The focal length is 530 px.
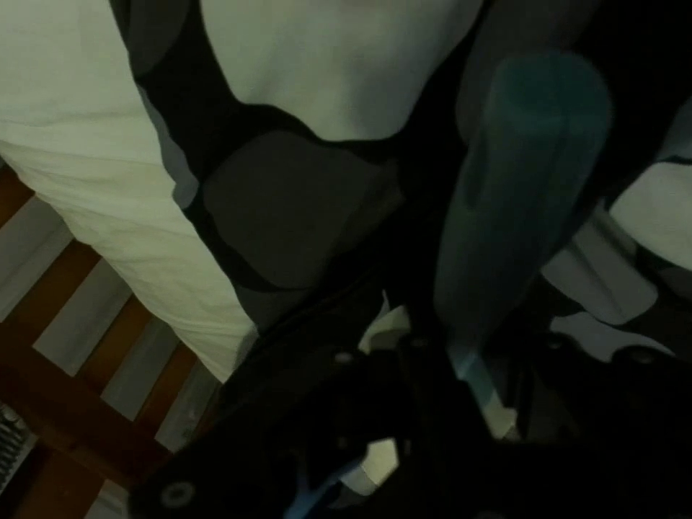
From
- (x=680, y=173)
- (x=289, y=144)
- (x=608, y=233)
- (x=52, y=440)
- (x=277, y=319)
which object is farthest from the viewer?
(x=52, y=440)

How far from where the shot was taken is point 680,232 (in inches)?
11.52

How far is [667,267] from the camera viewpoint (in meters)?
0.318

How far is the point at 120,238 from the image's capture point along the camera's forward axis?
49.7 cm

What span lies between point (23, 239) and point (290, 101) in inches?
17.79

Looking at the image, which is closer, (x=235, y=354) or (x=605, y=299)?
(x=605, y=299)

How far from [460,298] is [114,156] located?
1.169ft

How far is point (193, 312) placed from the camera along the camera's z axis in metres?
0.568

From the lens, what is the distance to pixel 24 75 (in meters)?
0.376

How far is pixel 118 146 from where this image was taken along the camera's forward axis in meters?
0.399

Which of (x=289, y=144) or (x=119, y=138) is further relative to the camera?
(x=119, y=138)

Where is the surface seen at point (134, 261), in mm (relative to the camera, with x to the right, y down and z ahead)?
(-207, 2, 522)

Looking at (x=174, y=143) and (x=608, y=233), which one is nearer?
(x=174, y=143)

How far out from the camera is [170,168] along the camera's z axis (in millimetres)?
276

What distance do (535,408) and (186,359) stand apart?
0.675 metres

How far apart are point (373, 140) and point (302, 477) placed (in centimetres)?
15.7

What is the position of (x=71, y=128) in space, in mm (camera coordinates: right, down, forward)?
(-205, -98, 399)

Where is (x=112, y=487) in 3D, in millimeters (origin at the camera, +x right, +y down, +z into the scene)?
(-264, 257, 600)

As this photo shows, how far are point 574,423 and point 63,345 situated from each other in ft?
1.967

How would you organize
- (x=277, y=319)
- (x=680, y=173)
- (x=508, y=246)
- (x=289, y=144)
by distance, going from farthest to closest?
(x=277, y=319) → (x=680, y=173) → (x=289, y=144) → (x=508, y=246)

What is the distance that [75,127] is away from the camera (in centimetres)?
39.8

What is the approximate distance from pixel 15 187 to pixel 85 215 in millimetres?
118

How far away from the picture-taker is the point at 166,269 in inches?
20.38
